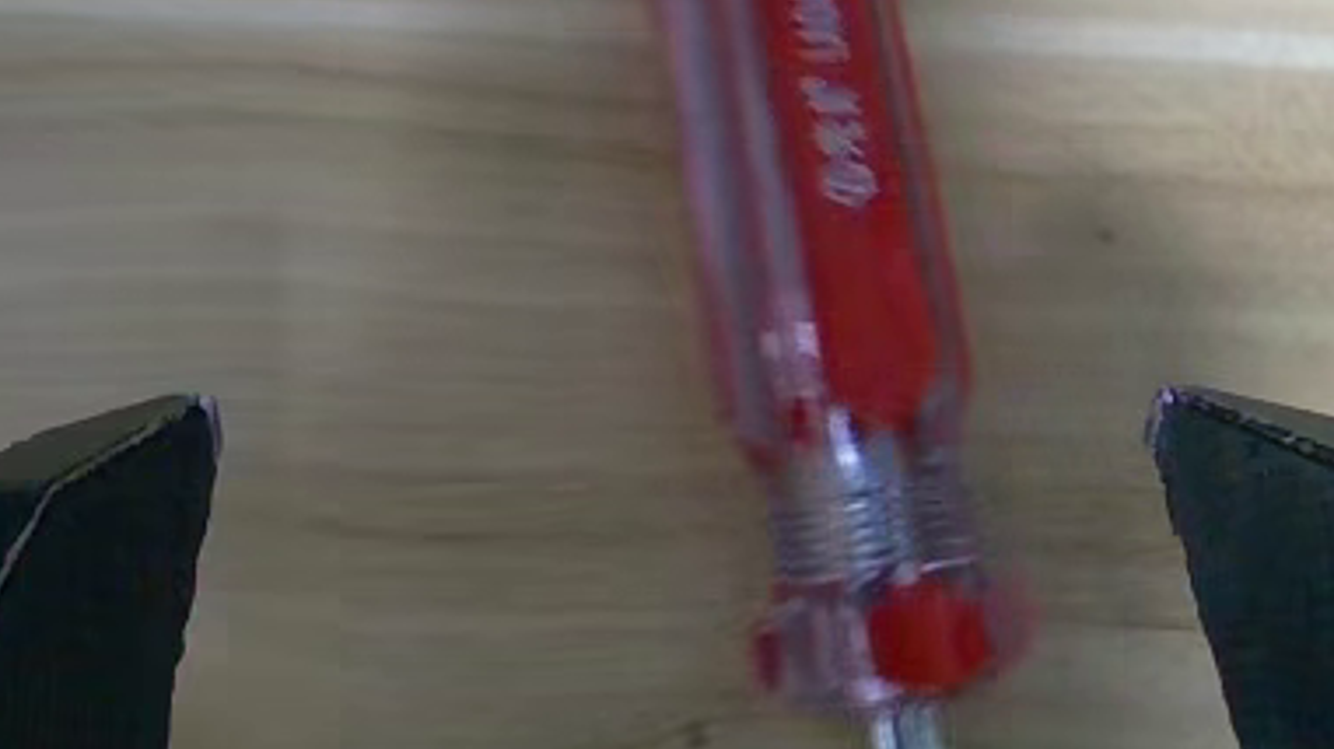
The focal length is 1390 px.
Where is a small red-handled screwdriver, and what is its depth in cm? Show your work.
Location: (831, 225)
Opposite edges: (753, 467), (960, 432)
Size in pixels = sqrt((960 - 753)^2 + (467 - 432)^2) = 210 px
Real size ≈ 1.8 cm
Depth = focal length * real size / size in pixels = 1390 * 1.8 / 210 = 11.9 cm
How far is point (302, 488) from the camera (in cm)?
12.3
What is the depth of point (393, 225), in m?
0.129
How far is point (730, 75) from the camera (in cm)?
11.9
